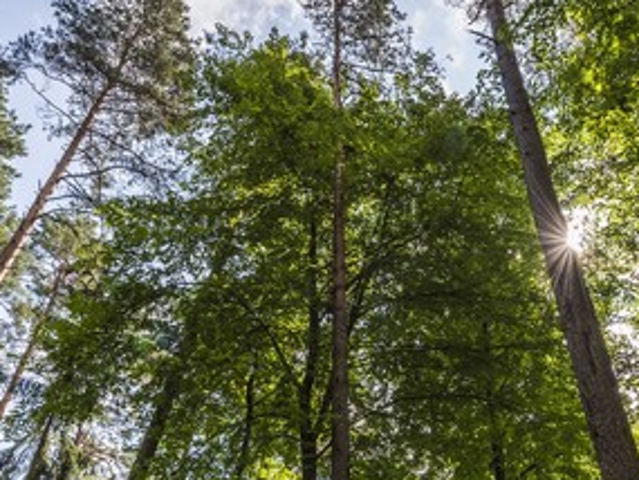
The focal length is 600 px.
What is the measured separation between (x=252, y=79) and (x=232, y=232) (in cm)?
211

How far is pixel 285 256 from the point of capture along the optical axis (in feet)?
28.7

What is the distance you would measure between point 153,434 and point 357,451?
302 centimetres

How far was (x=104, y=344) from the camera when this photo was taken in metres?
7.49

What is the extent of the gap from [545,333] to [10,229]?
13.3 m

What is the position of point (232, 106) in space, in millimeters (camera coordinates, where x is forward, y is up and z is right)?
(8128, 1846, -1136)

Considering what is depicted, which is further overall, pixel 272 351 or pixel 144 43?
pixel 144 43

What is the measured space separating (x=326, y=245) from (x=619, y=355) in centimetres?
468

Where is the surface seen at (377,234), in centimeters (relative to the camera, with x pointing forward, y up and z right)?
(870, 12, 89)

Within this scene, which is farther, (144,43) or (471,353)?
(144,43)

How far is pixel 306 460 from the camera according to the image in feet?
25.0

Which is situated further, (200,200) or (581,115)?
(200,200)

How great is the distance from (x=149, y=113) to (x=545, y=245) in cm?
1027

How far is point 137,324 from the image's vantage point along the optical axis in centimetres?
800

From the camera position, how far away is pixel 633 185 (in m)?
8.99

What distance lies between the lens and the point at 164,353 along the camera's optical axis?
864 centimetres

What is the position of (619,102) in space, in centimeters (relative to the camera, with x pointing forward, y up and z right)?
(635, 155, 336)

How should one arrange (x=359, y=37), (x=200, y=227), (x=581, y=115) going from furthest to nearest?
(x=359, y=37) → (x=200, y=227) → (x=581, y=115)

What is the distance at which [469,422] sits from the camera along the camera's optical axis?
772 centimetres

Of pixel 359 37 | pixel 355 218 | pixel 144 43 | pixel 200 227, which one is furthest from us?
pixel 144 43

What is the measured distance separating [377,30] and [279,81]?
4053 mm

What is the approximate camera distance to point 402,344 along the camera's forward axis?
846cm

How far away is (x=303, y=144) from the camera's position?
8.01 m
